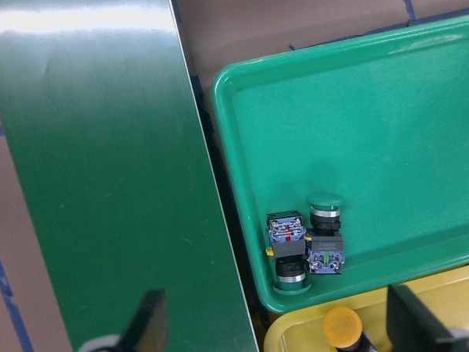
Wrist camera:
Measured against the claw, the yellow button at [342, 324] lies right.
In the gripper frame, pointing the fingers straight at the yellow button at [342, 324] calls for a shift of 78 mm right and 115 mm down.
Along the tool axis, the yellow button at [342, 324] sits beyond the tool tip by 175 mm.
